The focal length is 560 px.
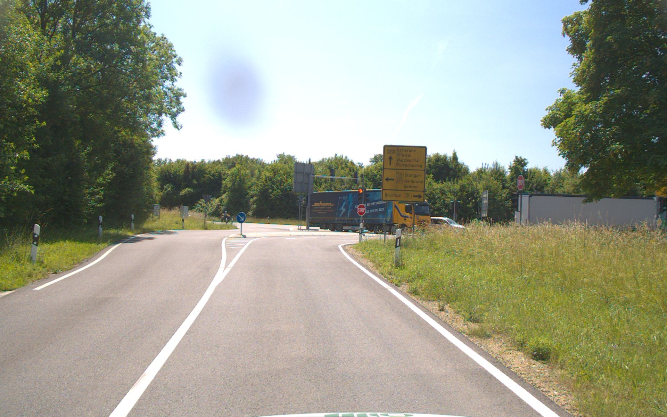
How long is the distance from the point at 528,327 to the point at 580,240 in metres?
7.63

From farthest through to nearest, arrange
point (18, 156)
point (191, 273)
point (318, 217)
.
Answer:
point (318, 217) → point (18, 156) → point (191, 273)

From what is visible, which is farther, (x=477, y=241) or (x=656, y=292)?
(x=477, y=241)

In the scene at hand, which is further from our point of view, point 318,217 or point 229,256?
point 318,217

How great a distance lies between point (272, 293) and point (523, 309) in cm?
425

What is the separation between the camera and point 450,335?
672 cm

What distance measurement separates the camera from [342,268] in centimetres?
1454

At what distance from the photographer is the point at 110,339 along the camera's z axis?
636 centimetres

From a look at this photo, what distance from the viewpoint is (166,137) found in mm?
30381

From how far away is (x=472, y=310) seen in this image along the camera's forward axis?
8410 mm

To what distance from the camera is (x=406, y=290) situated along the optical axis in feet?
35.0

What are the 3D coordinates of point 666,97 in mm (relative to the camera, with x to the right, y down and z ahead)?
(11498, -3592, 19691)

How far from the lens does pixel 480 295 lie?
9137 millimetres

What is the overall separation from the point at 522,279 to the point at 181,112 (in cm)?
3206

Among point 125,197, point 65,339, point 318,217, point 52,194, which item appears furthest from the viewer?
point 318,217

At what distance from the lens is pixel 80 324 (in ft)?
23.7

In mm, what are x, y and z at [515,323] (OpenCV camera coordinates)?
(2332, 1489, 7409)

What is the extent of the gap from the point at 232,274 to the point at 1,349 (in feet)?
21.9

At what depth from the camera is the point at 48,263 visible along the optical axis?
13564 mm

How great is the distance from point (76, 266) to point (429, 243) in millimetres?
12839

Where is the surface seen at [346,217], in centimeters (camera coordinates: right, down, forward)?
(79, 117, 5754)

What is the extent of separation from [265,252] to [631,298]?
40.2 feet

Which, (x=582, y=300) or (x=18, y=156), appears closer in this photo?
(x=582, y=300)
